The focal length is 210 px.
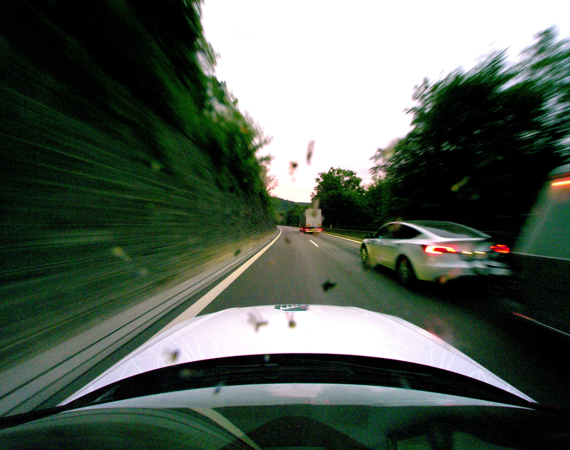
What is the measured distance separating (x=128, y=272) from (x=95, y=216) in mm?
1088

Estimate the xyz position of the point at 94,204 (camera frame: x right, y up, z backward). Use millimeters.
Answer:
(-3297, 329, -3615)

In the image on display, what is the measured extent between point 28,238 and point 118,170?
2.14 meters

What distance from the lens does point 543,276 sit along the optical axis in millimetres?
2550

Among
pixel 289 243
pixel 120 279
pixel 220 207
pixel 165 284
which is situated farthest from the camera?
pixel 289 243

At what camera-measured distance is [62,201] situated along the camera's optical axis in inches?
123

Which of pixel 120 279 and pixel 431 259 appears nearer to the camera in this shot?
pixel 120 279

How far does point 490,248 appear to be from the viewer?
141 inches

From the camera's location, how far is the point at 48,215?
9.53 ft

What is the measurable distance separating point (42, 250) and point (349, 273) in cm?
635

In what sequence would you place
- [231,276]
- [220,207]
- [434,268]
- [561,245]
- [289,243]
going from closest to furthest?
[561,245], [434,268], [231,276], [220,207], [289,243]

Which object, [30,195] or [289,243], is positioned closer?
[30,195]

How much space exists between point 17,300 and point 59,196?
1.48 m

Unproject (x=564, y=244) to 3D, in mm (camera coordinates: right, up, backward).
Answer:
(2926, -216, -2261)

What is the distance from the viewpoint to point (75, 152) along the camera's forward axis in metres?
3.52

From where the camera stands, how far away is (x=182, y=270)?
18.6 ft

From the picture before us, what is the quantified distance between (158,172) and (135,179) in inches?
38.2

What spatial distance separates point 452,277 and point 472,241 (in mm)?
720

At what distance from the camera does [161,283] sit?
4.72 metres

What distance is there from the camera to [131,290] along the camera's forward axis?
12.8 ft

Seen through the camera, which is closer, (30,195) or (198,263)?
(30,195)

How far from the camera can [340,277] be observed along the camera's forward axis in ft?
20.1

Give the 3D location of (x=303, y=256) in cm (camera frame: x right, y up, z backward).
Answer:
(70, -152, -1000)
